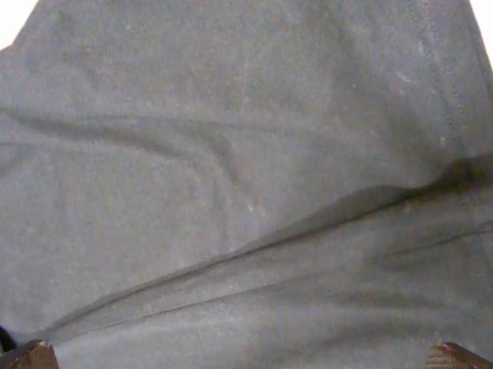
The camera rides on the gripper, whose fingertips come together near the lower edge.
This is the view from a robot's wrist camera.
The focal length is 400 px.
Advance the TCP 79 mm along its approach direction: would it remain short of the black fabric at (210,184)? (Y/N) Y.
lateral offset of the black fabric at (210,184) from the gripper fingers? Left by 2 cm.
